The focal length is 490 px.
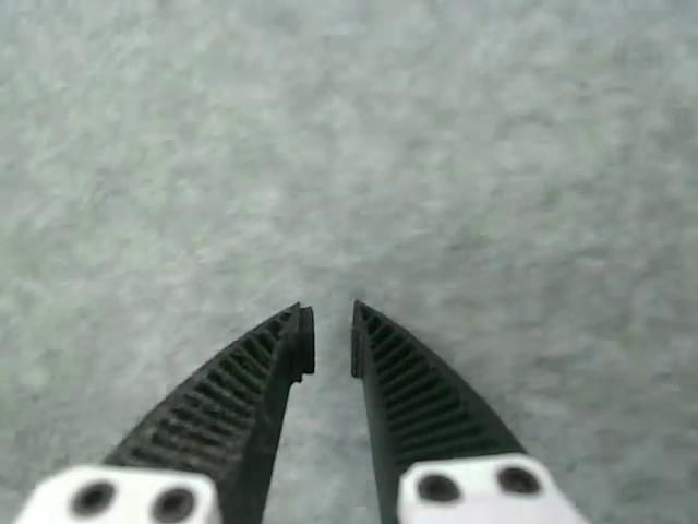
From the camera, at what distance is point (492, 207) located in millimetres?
126

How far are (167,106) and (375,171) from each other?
61mm

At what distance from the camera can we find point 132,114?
0.140m

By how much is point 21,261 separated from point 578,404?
15.9 centimetres

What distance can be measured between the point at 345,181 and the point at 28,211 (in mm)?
94

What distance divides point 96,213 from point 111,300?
1.00 inches

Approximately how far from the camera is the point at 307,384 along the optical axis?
0.135 meters

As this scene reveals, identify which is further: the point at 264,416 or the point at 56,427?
the point at 56,427

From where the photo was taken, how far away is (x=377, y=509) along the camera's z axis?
0.133 m

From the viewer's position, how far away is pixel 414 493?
73mm

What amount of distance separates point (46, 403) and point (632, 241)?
167 millimetres

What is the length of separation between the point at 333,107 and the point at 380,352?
0.065 meters

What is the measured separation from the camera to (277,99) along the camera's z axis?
0.438 ft

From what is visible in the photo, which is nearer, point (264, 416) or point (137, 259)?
point (264, 416)

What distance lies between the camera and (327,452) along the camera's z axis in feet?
0.442

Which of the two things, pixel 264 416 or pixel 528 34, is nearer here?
pixel 264 416

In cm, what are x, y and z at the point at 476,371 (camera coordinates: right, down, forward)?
(3.4, 3.0, 12.8)

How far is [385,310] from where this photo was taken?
0.430 ft

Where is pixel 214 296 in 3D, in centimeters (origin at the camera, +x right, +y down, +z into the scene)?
(-3.6, 1.1, 13.8)

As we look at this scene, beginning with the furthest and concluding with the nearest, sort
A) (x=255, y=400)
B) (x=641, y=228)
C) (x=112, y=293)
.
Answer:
(x=112, y=293) → (x=641, y=228) → (x=255, y=400)

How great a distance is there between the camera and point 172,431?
8.7cm

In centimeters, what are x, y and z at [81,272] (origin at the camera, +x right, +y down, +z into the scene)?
(-7.6, 0.5, 14.4)

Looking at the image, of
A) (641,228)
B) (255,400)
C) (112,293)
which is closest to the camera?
(255,400)
